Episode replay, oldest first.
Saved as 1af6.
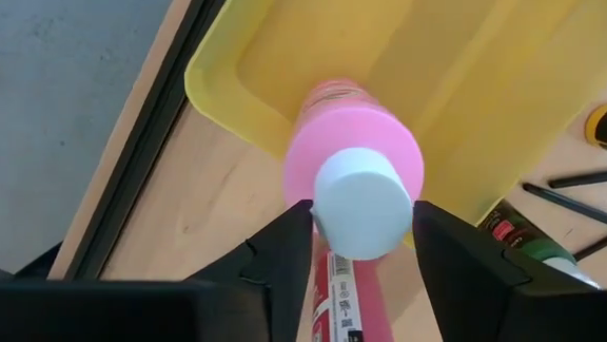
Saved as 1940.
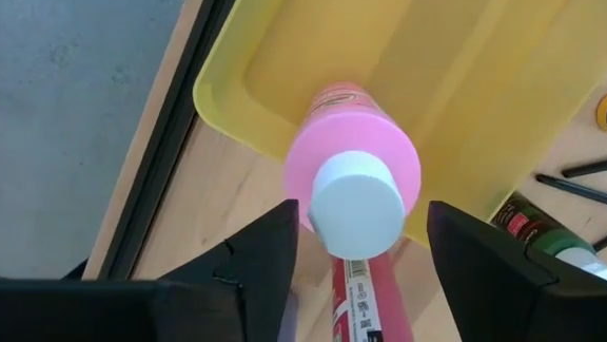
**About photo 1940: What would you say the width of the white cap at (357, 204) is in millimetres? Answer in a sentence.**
From the image, the width of the white cap at (357, 204) is estimated at 25 mm.

